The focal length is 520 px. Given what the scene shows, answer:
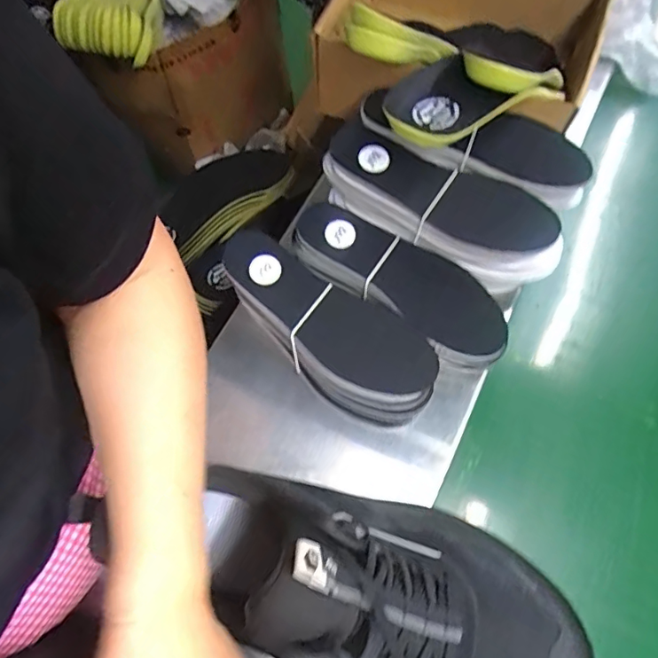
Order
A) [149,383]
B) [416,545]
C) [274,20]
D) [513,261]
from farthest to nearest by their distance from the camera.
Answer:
[274,20] > [513,261] > [416,545] > [149,383]

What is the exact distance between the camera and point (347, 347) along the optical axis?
430 mm

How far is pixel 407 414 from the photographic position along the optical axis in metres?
0.446

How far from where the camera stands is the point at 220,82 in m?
1.196

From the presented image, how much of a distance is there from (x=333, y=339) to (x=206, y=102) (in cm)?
97.6

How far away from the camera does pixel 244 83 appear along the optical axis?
4.127ft

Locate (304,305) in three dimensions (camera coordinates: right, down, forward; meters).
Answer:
(-0.021, -0.020, 0.447)

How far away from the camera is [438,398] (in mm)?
506

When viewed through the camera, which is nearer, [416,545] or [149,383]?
[149,383]

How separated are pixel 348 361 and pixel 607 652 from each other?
313 mm

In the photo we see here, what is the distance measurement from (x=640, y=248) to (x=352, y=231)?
57.7 cm

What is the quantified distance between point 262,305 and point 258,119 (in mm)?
1142

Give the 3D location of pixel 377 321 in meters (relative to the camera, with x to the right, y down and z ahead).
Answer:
(0.041, -0.006, 0.447)

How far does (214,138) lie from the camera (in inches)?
51.19

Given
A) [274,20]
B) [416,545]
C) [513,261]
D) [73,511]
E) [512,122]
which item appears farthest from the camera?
[274,20]

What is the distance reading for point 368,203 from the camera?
0.478 m

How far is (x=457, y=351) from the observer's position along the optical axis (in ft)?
1.427

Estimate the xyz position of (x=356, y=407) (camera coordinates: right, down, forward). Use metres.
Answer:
(0.023, 0.067, 0.447)

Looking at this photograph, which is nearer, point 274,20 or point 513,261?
point 513,261

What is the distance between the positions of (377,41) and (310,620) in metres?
0.439

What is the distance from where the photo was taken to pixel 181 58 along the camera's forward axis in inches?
45.45

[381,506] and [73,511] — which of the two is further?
[381,506]

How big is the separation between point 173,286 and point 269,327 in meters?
0.192
